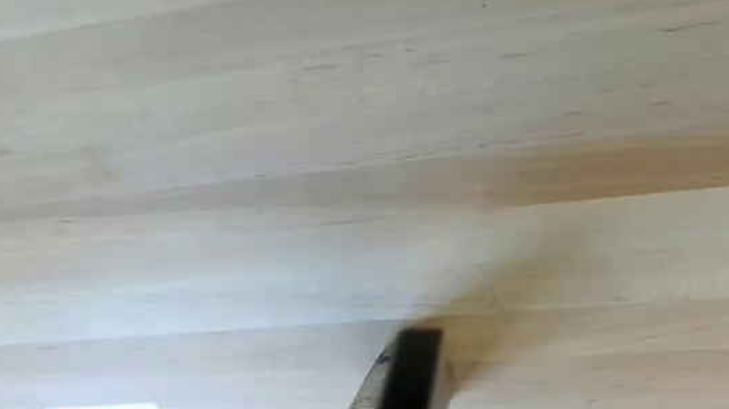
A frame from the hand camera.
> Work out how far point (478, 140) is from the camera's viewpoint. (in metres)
0.511 m, roughly.
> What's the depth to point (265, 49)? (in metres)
Maybe 0.531 m.
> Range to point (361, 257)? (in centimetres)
Roughly 57.0 cm.
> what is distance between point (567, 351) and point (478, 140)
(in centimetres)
approx 13.4 cm
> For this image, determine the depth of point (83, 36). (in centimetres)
56.9 cm.
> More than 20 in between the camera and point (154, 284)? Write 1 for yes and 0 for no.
1
